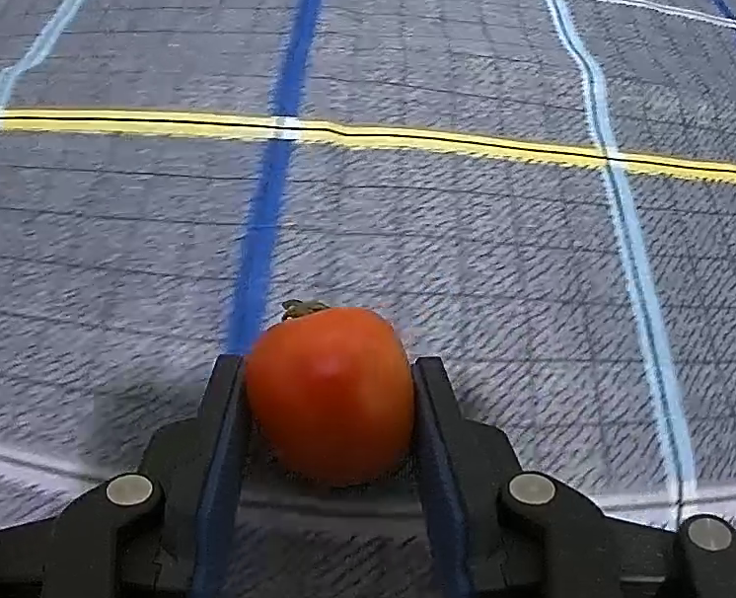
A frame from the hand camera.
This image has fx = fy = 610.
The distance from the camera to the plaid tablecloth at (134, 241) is 0.152 metres.
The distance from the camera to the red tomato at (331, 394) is 0.102 metres.
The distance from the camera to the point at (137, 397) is 0.131 metres.
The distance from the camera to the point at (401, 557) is 0.116 metres.
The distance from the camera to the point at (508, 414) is 0.134 metres.
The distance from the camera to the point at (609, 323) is 0.148 metres.
